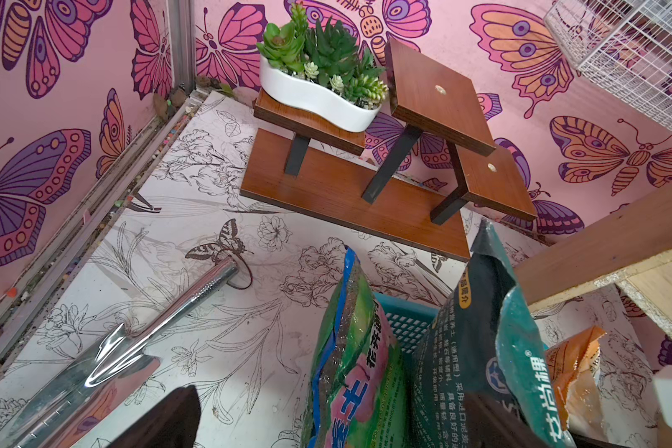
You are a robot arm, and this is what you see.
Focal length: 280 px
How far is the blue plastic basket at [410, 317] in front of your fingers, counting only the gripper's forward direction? Looks like 20.6 centimeters.
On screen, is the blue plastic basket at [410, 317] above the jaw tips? Yes.
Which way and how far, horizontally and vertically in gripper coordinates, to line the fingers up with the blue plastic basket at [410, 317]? Move 9.5 centimeters right and 14.0 centimeters down.
